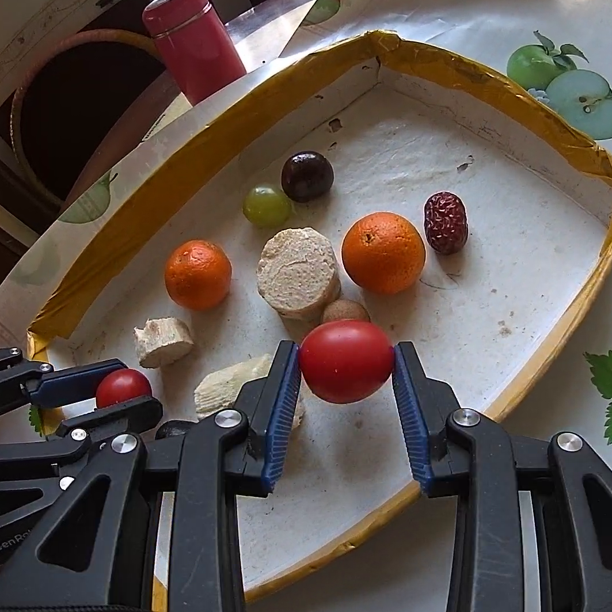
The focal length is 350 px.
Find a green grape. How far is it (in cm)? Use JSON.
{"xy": [265, 205], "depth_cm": 17.7}
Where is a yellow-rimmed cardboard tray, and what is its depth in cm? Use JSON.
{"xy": [406, 120], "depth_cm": 20.4}
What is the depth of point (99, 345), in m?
0.183
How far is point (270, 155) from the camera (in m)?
0.210
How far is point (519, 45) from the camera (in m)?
0.196
